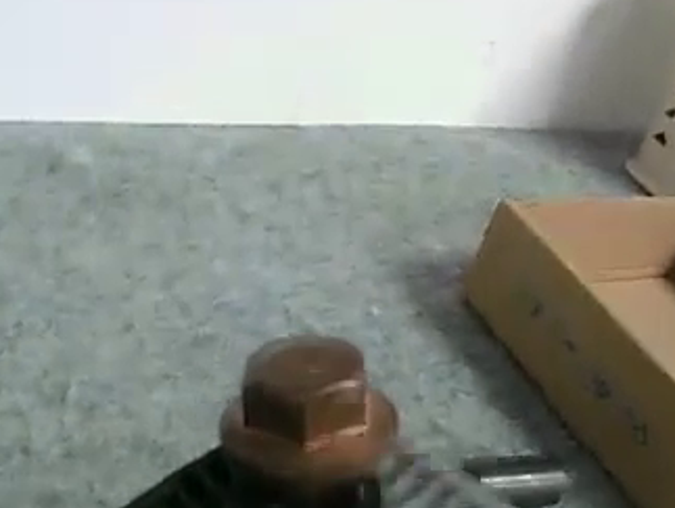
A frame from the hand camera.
Can you measure the spot at pixel (352, 185) to the spot at pixel (147, 268), in mm?
141 millimetres.
Can you measure the spot at pixel (78, 47) to the spot at pixel (337, 5), in mm?
135 millimetres.
Can you measure the spot at pixel (625, 189) to the spot at pixel (569, 490), in mm?
290 millimetres.
